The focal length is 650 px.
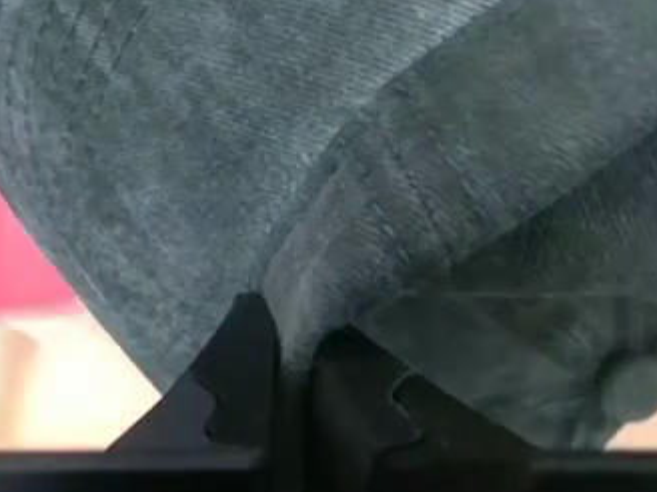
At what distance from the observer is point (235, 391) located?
71 millimetres

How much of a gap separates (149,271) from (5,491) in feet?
0.289

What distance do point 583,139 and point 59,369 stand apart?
253 millimetres

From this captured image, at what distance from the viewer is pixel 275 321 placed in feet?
0.307

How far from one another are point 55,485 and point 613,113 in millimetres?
81

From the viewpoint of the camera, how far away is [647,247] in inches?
4.39

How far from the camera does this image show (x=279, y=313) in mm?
96

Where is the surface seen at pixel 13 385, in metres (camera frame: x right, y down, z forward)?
(-0.144, 0.064, 0.280)

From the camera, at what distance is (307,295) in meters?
0.090

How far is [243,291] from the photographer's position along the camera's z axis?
0.110 metres

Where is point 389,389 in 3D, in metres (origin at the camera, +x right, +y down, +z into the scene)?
(0.006, 0.016, 0.074)

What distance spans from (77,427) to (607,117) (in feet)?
0.846

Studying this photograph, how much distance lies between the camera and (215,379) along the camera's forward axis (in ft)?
0.242

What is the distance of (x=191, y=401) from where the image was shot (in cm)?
6.9

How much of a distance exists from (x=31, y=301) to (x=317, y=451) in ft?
0.784

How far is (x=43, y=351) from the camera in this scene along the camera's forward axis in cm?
27.8

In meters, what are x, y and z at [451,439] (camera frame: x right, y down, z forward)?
(0.011, 0.018, 0.064)
